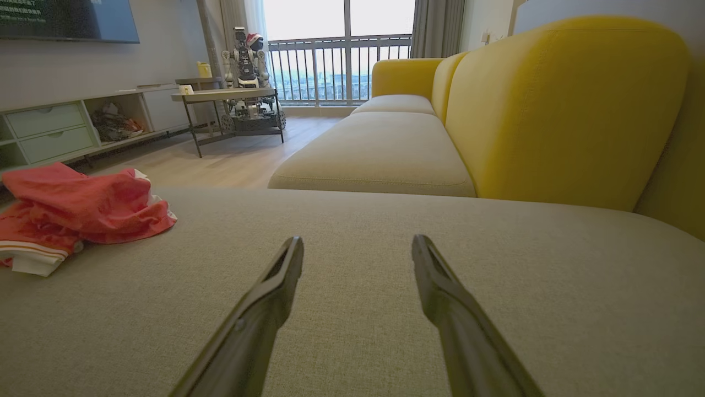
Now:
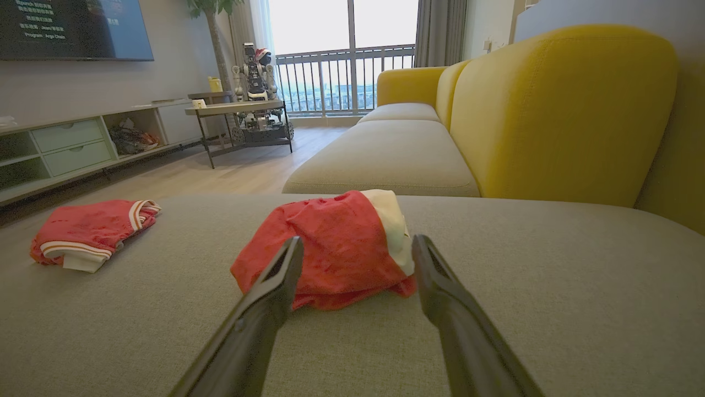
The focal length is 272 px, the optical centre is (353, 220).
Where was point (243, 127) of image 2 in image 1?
[233, 115]
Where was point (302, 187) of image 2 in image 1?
[289, 181]
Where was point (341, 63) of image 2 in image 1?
[336, 51]
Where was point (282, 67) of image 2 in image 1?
[274, 54]
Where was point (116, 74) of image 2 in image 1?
[99, 56]
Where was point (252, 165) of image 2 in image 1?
[241, 155]
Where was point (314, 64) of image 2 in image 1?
[308, 51]
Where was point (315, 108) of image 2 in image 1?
[309, 98]
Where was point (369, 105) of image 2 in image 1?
[363, 95]
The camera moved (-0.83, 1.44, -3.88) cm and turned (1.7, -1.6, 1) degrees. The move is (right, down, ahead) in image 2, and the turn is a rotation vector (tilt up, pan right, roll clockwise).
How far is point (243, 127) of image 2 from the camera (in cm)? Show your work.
In image 1: (233, 115)
Lens distortion: small
Without the rotation = (233, 115) rotated by (-1.7, 1.6, -1) degrees = (241, 127)
Shift in x = 241 - 243 = -2 px, too small to triangulate
Depth by eye ≈ 307.9 cm
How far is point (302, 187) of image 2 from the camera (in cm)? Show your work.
In image 1: (289, 181)
Lens distortion: small
Without the rotation = (289, 181) rotated by (-1.7, 1.6, -1) degrees = (297, 190)
Shift in x = 297 - 302 = -5 px, too small to triangulate
Depth by eye ≈ 78.0 cm
